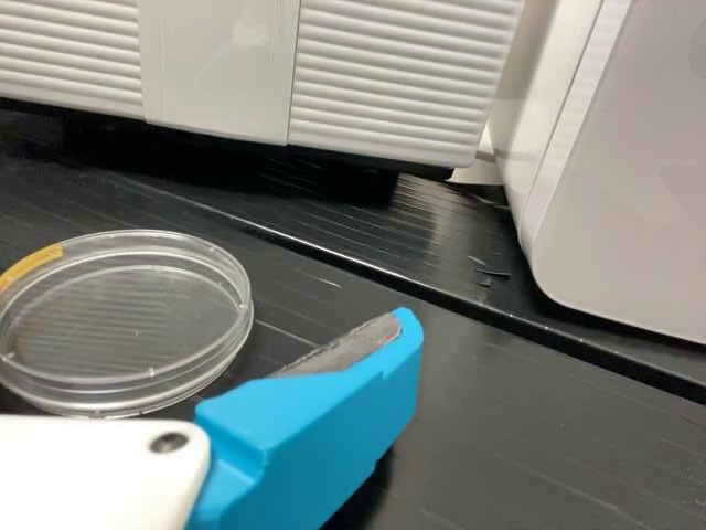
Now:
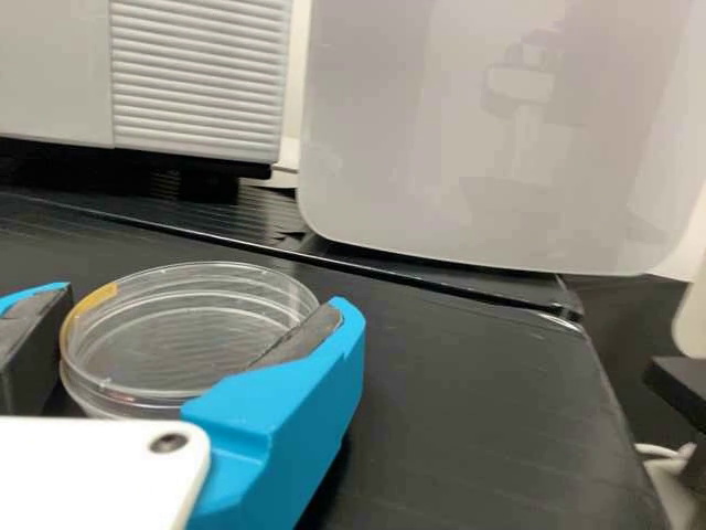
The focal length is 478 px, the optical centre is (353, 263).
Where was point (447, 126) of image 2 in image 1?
out of view
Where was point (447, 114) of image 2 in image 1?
out of view
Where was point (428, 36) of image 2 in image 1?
out of view
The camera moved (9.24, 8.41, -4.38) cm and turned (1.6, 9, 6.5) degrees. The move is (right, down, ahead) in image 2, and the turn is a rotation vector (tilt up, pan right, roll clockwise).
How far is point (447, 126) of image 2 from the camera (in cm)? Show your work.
Match in image 1: out of view, so can't triangulate
Depth ≈ 21.6 cm
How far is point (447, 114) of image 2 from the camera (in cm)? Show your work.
Match in image 1: out of view, so can't triangulate
Depth ≈ 21.4 cm
